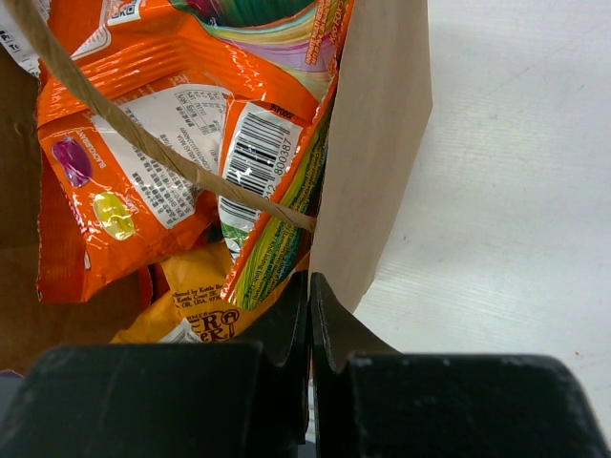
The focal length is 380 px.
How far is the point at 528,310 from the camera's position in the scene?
385 mm

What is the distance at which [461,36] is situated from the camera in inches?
14.50

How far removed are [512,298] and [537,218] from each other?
3.36 inches

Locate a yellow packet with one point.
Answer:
[192, 287]

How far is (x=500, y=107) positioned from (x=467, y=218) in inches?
4.45

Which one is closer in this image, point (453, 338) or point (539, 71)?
point (539, 71)

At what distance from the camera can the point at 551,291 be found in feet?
1.23

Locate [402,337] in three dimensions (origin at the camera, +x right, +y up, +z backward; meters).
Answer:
(0.102, -0.117, -0.429)

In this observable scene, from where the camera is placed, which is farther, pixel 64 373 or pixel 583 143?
pixel 583 143

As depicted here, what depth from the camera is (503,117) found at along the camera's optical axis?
366 mm

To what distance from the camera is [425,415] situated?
0.03 m

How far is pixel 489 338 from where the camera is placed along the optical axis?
1.312ft

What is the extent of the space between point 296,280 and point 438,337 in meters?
0.33

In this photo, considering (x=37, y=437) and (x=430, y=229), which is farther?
(x=430, y=229)

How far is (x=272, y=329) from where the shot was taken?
0.09m

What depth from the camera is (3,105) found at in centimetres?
19.1

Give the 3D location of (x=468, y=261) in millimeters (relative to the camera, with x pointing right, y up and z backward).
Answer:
(164, -28, -397)

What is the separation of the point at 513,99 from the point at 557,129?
0.05 m

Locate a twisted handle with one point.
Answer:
(192,171)
